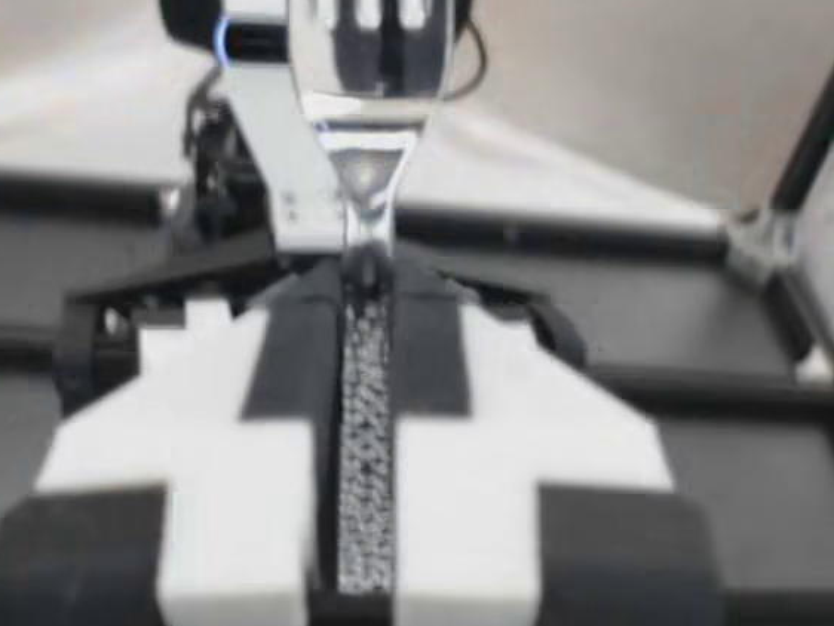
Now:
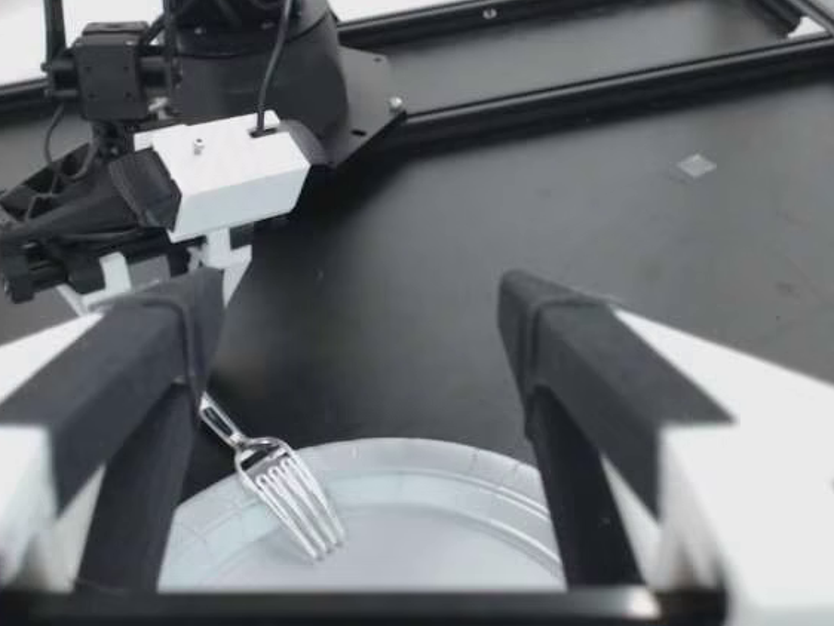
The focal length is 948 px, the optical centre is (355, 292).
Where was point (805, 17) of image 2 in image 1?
[815, 346]
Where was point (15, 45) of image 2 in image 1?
[22, 117]
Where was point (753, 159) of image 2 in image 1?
[731, 513]
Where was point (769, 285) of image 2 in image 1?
out of view
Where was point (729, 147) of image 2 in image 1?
[711, 489]
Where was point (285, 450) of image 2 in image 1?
out of view
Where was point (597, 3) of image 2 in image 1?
[619, 252]
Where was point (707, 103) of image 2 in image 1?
[701, 421]
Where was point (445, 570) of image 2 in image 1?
out of view
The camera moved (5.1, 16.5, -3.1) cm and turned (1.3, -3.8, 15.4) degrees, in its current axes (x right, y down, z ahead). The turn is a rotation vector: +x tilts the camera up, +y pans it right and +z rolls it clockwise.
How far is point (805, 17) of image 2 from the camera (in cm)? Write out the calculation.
Same point in image 1: (815, 346)
Lens distortion: small
Without the rotation = (815, 346) rotated by (-1.3, 3.8, -15.4) degrees = (895, 232)
Shift in y = 232 - 17 = 215 px
Pixels from centre = 232 - 292 = -60 px
Depth = (focal length * move down - pixels from centre * move ahead) / shift = (948 * 16.5 - (-60) * (-3.1)) / 215 = (15642 - 186) / 215 = 15456 / 215 = 71.9 cm
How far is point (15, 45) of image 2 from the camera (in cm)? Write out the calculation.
Same point in image 1: (22, 117)
Lens distortion: small
Without the rotation = (22, 117) rotated by (-1.3, 3.8, -15.4) degrees = (61, 226)
Shift in y = 226 - 45 = 181 px
Pixels from centre = 226 - 292 = -66 px
Depth = (focal length * move down - pixels from centre * move ahead) / shift = (948 * 16.5 - (-66) * (-3.1)) / 181 = (15642 - 204.6) / 181 = 15437.4 / 181 = 85.3 cm
